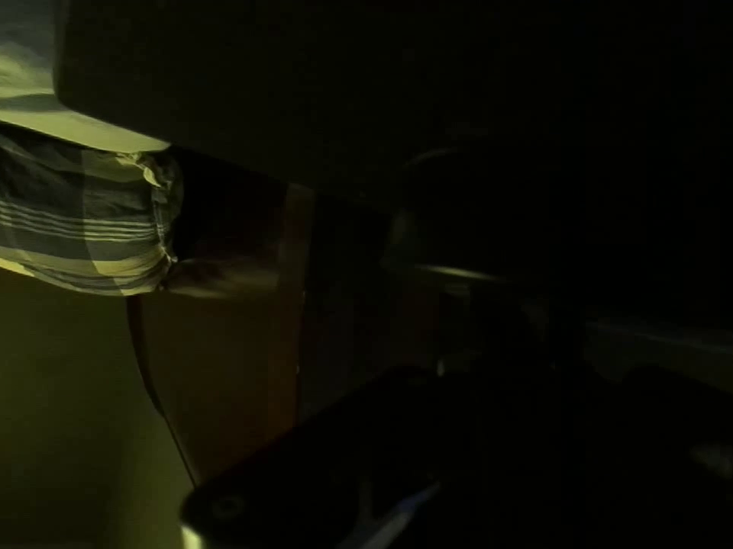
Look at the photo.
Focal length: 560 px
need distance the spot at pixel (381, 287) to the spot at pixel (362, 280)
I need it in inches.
Approximately 0.6 inches.

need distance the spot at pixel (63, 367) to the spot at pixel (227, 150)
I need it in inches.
Approximately 107.5 inches.

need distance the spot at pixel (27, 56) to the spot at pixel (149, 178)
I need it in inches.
Approximately 10.8 inches.

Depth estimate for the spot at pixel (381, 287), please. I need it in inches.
Approximately 16.2 inches.

